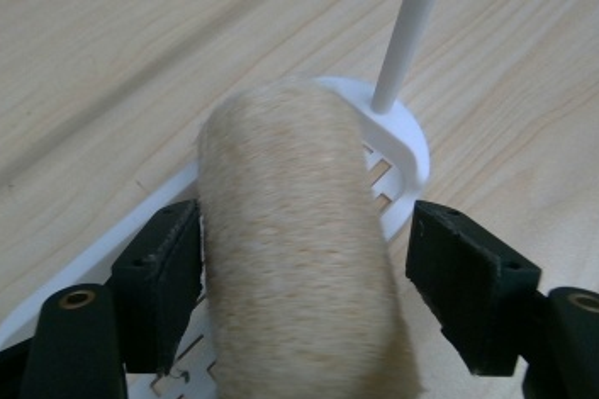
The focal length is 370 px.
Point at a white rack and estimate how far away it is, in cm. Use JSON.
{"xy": [406, 148], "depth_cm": 12.7}
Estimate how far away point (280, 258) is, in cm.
8.3
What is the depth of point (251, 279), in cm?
8.4
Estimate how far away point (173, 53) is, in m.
0.17
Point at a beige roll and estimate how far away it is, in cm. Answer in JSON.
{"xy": [299, 247], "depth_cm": 8.3}
